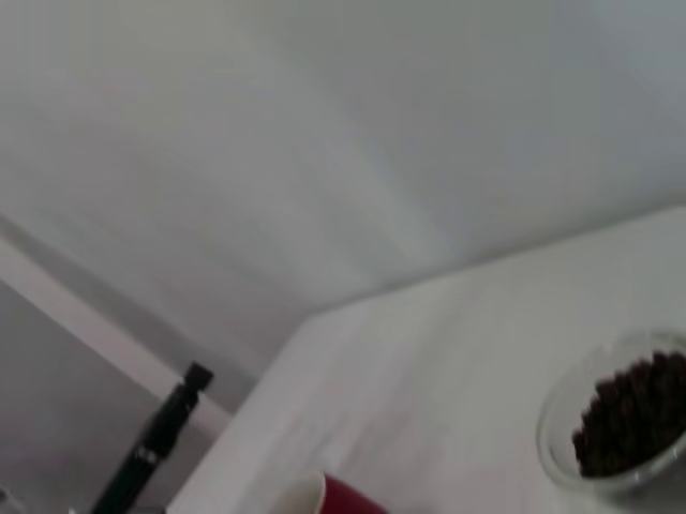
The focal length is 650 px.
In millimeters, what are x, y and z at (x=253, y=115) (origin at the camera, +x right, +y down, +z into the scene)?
(-104, -155, 700)

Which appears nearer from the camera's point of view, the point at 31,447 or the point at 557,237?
the point at 557,237

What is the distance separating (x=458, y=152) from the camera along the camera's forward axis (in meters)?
0.59

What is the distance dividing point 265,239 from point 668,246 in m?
0.55

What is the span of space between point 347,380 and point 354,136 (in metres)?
0.27

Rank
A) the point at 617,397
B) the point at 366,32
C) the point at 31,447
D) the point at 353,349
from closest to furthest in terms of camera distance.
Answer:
the point at 617,397 < the point at 366,32 < the point at 353,349 < the point at 31,447

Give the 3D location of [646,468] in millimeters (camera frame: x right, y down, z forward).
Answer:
(112, 80, 248)

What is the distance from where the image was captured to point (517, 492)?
40.1 centimetres

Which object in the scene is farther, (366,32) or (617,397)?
(366,32)

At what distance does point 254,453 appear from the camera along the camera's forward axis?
791 millimetres

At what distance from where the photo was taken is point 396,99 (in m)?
0.58

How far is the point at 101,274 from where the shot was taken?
1338mm

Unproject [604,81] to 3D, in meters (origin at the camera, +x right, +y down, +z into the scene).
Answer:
(0.183, -0.127, 0.472)

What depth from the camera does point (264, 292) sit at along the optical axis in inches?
40.58

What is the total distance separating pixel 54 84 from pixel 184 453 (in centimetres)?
101.7

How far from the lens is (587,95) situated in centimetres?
48.7

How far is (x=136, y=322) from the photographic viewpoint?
4.815ft

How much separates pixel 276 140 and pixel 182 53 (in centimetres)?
13.0

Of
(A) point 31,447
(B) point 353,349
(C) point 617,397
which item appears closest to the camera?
(C) point 617,397

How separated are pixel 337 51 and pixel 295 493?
1.204 feet

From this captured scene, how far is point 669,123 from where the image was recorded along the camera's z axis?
1.546 feet

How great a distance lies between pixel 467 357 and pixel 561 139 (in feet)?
0.65

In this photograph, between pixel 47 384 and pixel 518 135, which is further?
pixel 47 384
